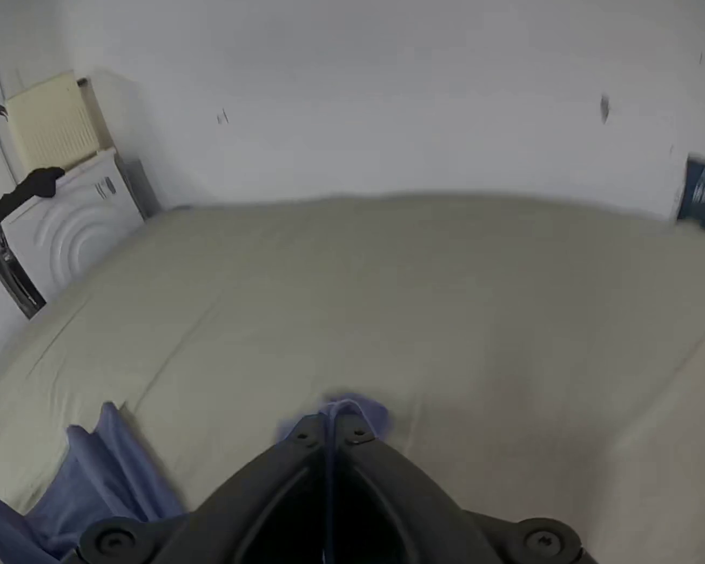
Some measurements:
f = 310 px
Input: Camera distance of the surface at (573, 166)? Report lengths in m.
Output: It's 0.502 m away.
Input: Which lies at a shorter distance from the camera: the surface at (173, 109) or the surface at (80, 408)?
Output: The surface at (80, 408) is the nearer one.
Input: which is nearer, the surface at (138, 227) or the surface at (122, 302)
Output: The surface at (122, 302) is nearer.
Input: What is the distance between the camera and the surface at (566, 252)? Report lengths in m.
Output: Around 0.378 m.
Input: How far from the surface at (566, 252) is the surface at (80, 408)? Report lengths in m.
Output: Somewhere around 0.777 m.
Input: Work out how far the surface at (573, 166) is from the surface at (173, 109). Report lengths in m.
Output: Around 1.150 m, point to point.
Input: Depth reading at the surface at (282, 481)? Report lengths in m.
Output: About 0.066 m from the camera.
